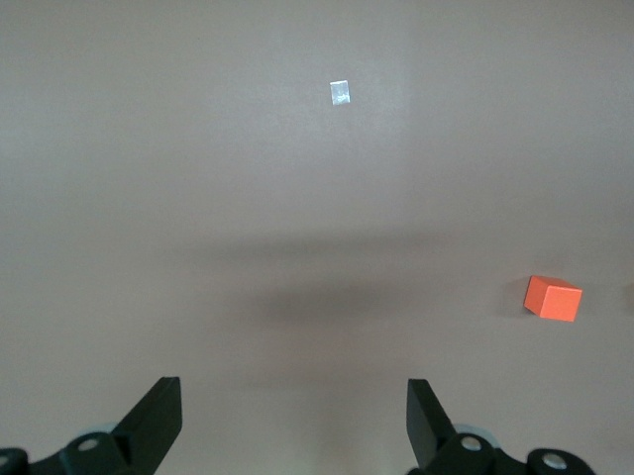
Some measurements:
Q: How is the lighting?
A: Soft, with faint shadows
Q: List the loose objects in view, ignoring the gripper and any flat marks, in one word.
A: Cube
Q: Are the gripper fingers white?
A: Black
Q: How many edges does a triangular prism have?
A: Nine edges
Q: Tell me how far into the scene the spot at pixel <339, 227> sits, measured from the camera.
A: 0.563 meters
Q: I need to know: is the orange cube near <553, 299> over 0.2 meters from the camera?
A: yes
